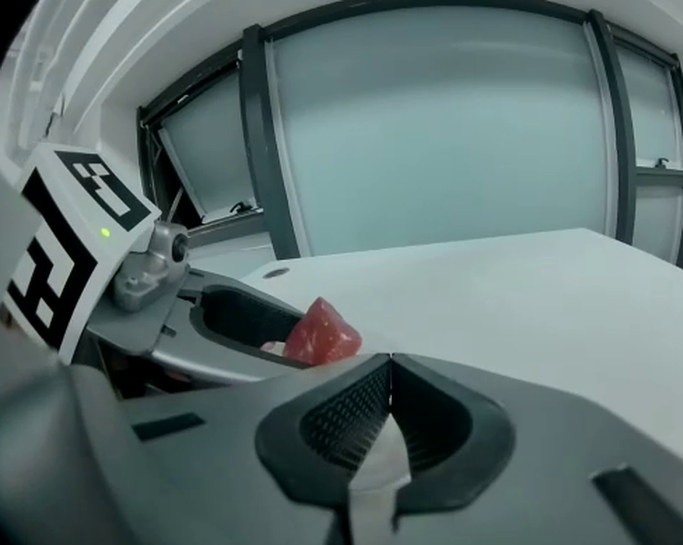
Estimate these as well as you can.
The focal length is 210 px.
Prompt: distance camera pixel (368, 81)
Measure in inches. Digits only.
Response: 24.4

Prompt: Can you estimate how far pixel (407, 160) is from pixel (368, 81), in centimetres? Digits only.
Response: 34.8

